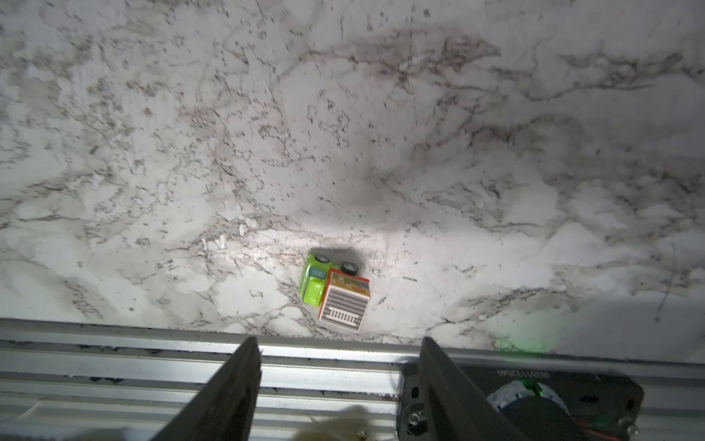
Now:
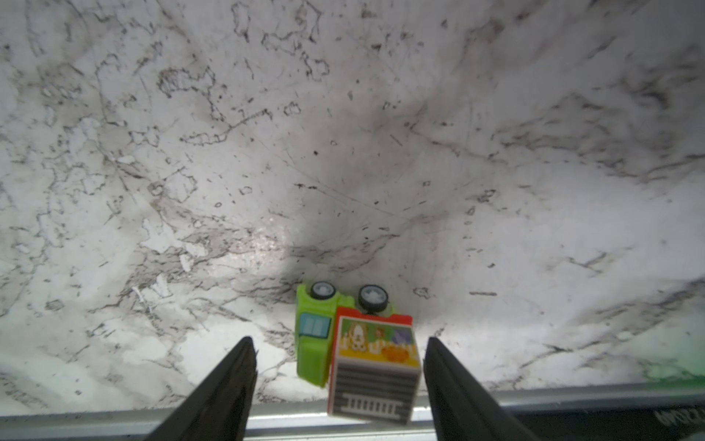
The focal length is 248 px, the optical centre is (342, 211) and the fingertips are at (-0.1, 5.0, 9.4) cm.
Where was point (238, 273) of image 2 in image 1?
[273, 241]
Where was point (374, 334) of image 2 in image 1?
[349, 281]
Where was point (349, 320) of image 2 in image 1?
[336, 274]
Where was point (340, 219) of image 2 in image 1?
[339, 221]
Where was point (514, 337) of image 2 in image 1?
[424, 309]
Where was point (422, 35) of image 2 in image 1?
[394, 141]
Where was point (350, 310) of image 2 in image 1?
[337, 270]
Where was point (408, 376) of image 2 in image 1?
[363, 300]
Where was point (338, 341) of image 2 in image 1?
[330, 281]
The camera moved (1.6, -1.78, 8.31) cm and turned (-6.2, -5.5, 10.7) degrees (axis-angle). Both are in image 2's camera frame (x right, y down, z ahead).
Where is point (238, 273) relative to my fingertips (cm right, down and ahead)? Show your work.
Match in image 1: (273, 241)
Lens distortion: small
Corrected for the turn = (273, 241) rotated by (6.2, 5.5, -10.7) degrees = (303, 224)
Disparity in x = 303 - 238 = 65 px
Pixels from centre = 303 - 342 = -39 px
Depth = (focal length * move right - pixels from centre * move ahead) / disparity = (248 * 1.6 - (-39) * 8.31) / 65 = (396.8 - (-324.09)) / 65 = 720.89 / 65 = 11.1 cm
Right of the camera: about -4.6 cm
Down from the camera: about 2.6 cm
From the fingertips = (right, down, depth) - fingertips = (-4.6, 2.6, 11.1) - (-0.1, 5.0, 9.4) = (-4.5, -2.4, 1.7) cm
Between the fingers? no
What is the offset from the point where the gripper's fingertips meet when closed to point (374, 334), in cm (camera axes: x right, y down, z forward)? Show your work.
Match in image 1: (349, 281)
Lens distortion: small
Corrected for the turn = (349, 281) rotated by (6.2, 5.5, -10.7) degrees = (383, 249)
Disparity in y = 249 - 334 = -85 px
Pixels from centre = 249 - 211 = 38 px
Depth = (focal length * move down - pixels from centre * move ahead) / disparity = (248 * (-1.78) - 38 * 8.31) / (-85) = (-441.44 - 315.78) / (-85) = -757.22 / (-85) = 8.9 cm
Right of the camera: about 1.2 cm
Down from the camera: about 4.2 cm
From the fingertips = (right, down, depth) - fingertips = (1.2, 4.2, 8.9) - (-0.1, 5.0, 9.4) = (1.3, -0.8, -0.5) cm
Between the fingers? maybe
